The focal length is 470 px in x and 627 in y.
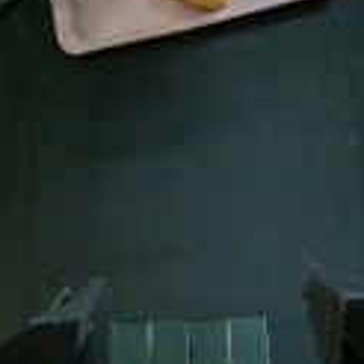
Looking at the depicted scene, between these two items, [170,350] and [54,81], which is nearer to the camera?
[170,350]

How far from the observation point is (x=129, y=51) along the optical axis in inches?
14.36

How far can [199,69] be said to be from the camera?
353 millimetres

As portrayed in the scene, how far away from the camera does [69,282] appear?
306mm

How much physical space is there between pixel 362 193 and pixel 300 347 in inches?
3.52

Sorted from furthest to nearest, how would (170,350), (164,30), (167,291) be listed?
(164,30), (167,291), (170,350)

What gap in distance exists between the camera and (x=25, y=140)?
34.7cm

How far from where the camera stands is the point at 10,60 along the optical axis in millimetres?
373

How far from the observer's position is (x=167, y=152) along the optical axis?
332mm

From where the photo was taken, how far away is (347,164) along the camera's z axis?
31.5 cm

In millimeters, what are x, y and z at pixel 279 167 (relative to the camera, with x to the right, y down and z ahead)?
(67, -7, 320)

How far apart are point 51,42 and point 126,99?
75 millimetres

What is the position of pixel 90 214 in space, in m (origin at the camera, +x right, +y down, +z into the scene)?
(-0.063, 0.017, 0.322)

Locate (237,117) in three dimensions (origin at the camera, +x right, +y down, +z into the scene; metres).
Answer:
(0.040, -0.034, 0.336)

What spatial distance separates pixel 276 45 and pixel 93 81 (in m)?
0.139

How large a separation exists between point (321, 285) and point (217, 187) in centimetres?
19.0

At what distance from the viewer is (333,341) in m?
0.124

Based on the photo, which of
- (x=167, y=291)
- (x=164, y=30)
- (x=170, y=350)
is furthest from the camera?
(x=164, y=30)

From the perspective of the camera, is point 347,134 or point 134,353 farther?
point 347,134

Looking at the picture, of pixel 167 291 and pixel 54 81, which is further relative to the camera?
pixel 54 81

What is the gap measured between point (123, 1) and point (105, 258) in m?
0.161

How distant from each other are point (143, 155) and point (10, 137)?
0.102 m

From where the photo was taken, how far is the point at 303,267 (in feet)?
0.966
